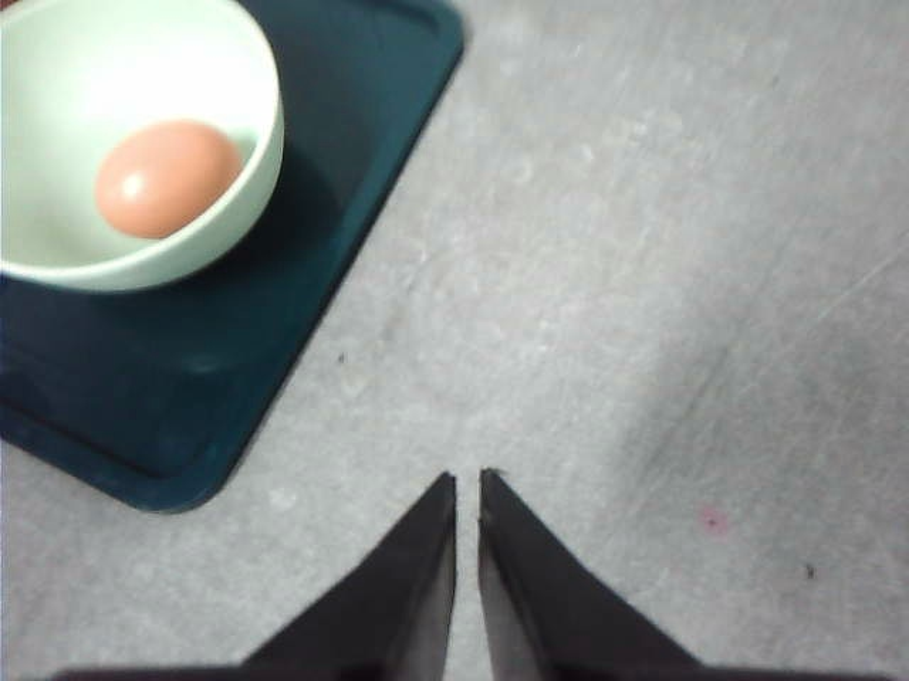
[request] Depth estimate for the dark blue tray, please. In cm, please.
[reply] Around 26.2 cm
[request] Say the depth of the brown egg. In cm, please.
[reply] Around 25.0 cm
